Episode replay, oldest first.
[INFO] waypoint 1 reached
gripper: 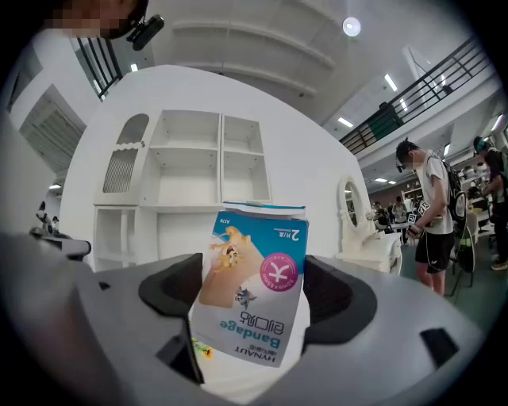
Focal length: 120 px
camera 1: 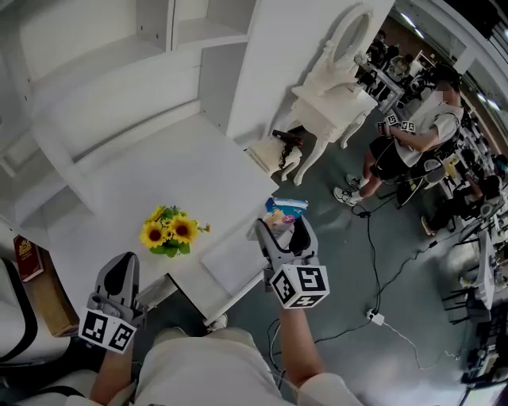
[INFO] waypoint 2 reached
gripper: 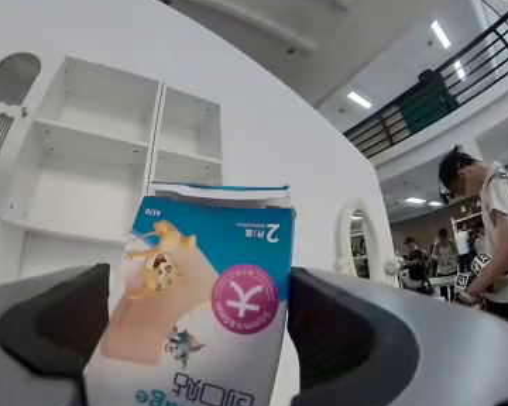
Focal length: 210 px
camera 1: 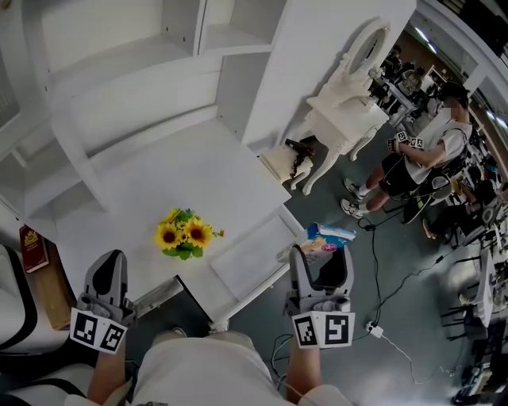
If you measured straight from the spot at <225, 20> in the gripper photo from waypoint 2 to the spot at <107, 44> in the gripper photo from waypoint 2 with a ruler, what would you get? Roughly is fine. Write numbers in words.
four hundred twenty-seven centimetres
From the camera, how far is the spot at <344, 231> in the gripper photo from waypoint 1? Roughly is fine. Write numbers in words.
one hundred six centimetres
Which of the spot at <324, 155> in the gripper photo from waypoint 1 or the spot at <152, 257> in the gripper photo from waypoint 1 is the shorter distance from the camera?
the spot at <152, 257> in the gripper photo from waypoint 1
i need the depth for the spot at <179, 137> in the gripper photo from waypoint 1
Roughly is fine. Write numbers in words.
eighty-one centimetres
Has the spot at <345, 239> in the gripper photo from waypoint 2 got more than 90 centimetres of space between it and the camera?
yes
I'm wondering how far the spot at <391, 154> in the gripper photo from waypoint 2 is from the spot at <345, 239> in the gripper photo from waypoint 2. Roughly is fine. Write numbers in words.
two hundred ninety centimetres
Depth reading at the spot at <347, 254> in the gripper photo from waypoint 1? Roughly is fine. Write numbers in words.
ninety-two centimetres
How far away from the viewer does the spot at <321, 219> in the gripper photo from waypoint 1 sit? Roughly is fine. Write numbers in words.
one hundred five centimetres
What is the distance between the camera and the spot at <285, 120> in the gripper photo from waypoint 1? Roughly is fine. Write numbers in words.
one hundred twenty-six centimetres
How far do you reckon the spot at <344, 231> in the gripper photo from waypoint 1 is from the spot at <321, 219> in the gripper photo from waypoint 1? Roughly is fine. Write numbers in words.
thirty-three centimetres
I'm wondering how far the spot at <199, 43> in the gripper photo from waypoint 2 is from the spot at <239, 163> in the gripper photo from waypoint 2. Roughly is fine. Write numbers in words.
one hundred three centimetres
